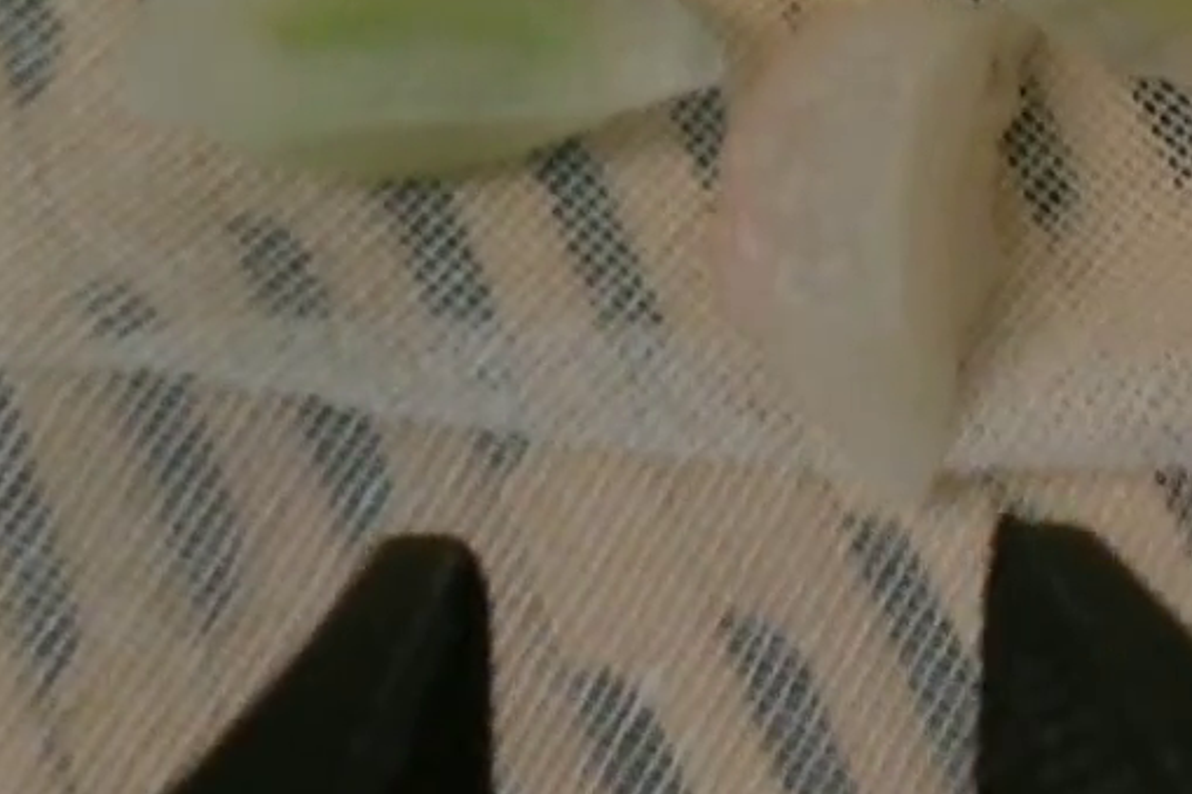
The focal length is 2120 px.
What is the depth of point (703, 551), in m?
0.199
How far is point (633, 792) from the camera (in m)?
0.194
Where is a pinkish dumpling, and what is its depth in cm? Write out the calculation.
Pixel: (860, 226)
Endpoints: (724, 228), (1005, 262)
Size in pixels = √((1005 − 724)² + (262 − 228)²) = 283 px
Physical size ≈ 2.8 cm
Depth = focal length × physical size / size in pixels = 2120 × 2.8 / 283 = 21.0 cm
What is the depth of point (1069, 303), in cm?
20.5
